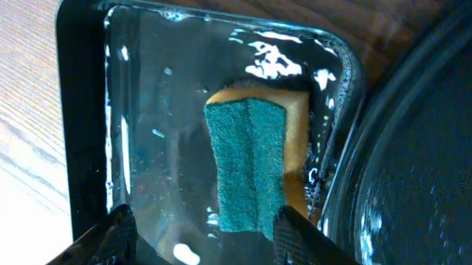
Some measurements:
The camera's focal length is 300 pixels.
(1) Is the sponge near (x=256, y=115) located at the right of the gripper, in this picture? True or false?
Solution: True
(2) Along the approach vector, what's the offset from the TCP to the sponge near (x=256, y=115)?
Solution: That'd be 2.9 in.
